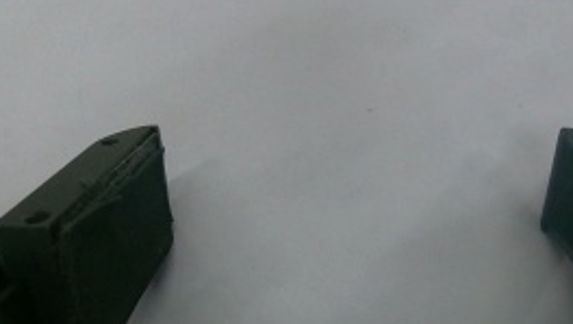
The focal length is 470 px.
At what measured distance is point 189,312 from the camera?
9.6 cm

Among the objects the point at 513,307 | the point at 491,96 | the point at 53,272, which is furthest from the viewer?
the point at 491,96

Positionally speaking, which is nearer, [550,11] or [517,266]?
[517,266]

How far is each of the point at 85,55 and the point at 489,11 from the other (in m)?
0.106

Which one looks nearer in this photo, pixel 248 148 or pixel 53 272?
pixel 53 272

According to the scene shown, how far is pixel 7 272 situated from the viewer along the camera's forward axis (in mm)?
64

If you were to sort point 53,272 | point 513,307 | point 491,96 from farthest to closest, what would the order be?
point 491,96
point 513,307
point 53,272

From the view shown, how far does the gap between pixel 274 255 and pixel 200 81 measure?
47mm

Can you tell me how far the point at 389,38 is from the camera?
12.1cm

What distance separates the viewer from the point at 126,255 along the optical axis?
0.254ft

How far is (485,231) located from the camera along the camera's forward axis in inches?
3.88

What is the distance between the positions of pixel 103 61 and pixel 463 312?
10.3cm

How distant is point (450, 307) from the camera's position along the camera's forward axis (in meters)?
0.093

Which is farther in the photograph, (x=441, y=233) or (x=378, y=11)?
(x=378, y=11)

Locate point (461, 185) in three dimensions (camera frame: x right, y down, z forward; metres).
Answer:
(0.039, 0.005, 0.103)

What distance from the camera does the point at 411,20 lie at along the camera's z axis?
0.123 meters

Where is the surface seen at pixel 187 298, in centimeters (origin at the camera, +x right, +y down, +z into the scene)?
(-2.0, 2.8, 9.7)

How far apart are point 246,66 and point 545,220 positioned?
7.8 cm

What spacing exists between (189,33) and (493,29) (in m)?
0.080

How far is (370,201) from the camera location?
103 mm

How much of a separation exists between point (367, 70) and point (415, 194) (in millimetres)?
34

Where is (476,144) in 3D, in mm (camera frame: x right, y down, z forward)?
(45, -4, 107)

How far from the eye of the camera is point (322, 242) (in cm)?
10.0
